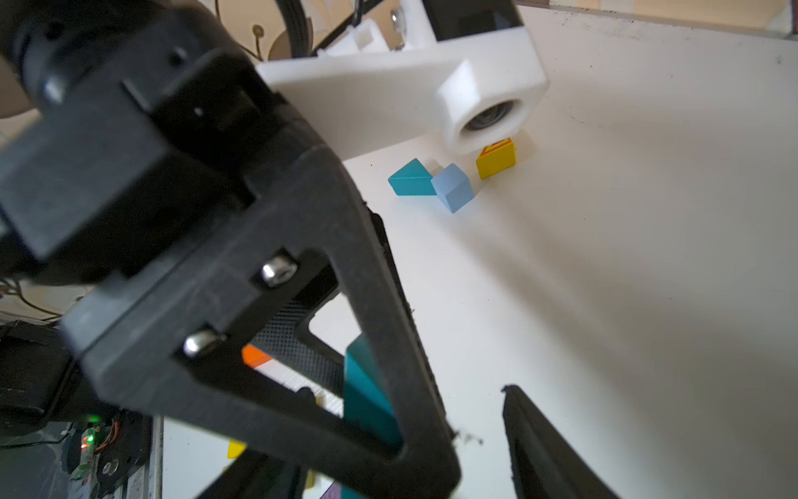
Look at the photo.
Prompt: Along the line the hand is pointing, how far ahead of the fingertips does the teal block @ (x=411, y=181) lie? Round it. Use a full sentence.
Response: The axial distance from the jaws to the teal block @ (x=411, y=181) is 10 in.

